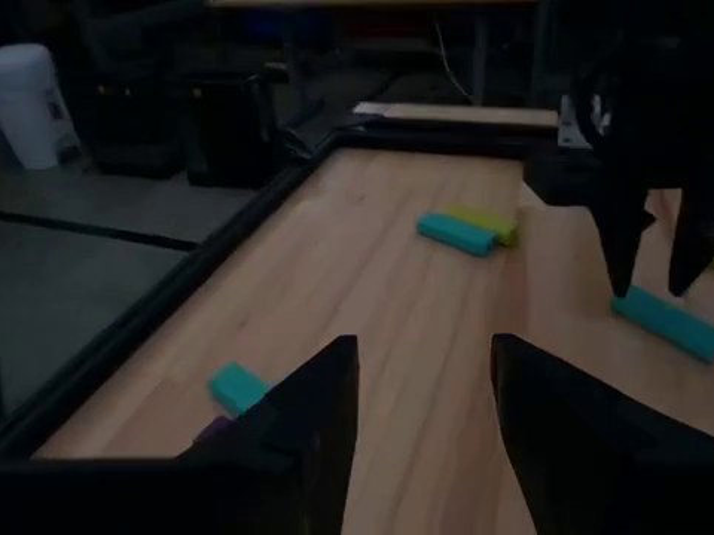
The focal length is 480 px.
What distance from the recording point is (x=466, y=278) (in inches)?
15.87

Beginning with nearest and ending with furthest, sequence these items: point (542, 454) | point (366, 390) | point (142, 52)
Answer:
1. point (542, 454)
2. point (366, 390)
3. point (142, 52)

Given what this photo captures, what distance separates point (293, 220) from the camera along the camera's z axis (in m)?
0.51

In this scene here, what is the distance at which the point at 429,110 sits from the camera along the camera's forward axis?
28.55 inches

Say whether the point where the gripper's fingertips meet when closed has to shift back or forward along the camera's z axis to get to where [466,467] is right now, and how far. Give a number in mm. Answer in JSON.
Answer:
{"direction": "forward", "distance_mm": 156}

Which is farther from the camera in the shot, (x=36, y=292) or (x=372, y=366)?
(x=36, y=292)

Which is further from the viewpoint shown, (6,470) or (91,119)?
(91,119)

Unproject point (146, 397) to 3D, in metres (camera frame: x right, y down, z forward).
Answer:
(-0.142, 0.088, 0.332)

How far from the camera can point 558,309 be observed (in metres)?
0.36

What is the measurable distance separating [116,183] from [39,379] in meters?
1.47

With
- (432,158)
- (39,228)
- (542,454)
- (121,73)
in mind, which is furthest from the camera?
(121,73)

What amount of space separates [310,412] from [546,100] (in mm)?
2958

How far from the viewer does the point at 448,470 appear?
265 millimetres

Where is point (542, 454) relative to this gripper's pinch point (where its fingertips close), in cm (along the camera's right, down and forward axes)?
(1.5, 1.1, -3.1)

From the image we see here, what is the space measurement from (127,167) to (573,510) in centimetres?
304.7

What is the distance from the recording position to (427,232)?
456 mm

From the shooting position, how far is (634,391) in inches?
11.54

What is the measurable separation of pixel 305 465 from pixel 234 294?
36.9 centimetres

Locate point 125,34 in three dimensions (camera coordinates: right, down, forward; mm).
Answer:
(-1500, -1515, 3203)

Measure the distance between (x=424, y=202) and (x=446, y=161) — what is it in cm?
11.1

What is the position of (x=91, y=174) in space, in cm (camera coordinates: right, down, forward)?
(-151.8, -53.3, 283.2)

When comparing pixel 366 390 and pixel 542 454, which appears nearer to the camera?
pixel 542 454

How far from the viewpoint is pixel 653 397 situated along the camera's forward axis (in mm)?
287

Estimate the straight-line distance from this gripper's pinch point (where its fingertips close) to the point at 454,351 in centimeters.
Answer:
23.8

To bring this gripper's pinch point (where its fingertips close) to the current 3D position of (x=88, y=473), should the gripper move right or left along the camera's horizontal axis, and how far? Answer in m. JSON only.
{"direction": "left", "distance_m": 0.035}

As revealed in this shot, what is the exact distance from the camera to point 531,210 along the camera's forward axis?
1.578 ft

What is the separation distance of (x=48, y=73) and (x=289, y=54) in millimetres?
1407
